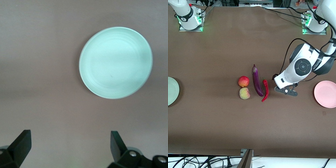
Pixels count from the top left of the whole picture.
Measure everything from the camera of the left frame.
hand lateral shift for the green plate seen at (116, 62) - Right: 12.6 cm.
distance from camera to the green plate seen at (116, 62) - 43.7 cm.
